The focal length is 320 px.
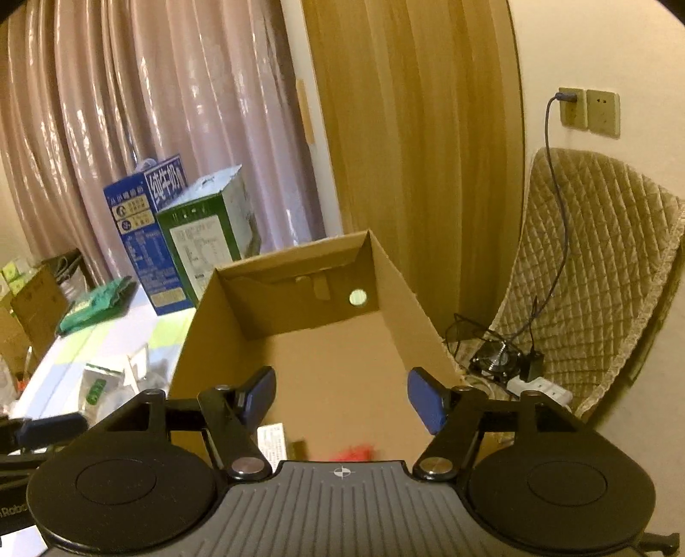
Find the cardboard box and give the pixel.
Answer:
(385, 283)

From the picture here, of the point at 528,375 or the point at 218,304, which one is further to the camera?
the point at 528,375

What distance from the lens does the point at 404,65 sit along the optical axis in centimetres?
53.7

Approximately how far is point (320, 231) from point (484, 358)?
1.040 metres

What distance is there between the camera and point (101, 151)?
113.2 centimetres

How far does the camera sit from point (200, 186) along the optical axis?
556mm

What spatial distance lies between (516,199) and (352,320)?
0.609 metres

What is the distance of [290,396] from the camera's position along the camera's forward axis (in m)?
0.369

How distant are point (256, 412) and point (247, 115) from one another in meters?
1.438

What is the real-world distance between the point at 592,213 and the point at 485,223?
0.332m

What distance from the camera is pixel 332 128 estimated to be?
59.7 cm

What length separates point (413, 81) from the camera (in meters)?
0.557

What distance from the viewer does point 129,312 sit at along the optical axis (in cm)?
60.8

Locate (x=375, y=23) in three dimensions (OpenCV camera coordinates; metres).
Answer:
(0.071, -0.560, 0.478)

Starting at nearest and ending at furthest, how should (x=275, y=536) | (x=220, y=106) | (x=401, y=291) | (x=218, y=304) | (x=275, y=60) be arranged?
(x=275, y=536)
(x=401, y=291)
(x=218, y=304)
(x=275, y=60)
(x=220, y=106)

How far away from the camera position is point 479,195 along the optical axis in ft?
2.368

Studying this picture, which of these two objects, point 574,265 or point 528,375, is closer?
point 574,265

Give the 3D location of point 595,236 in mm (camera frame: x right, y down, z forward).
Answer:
(473, -113, 451)
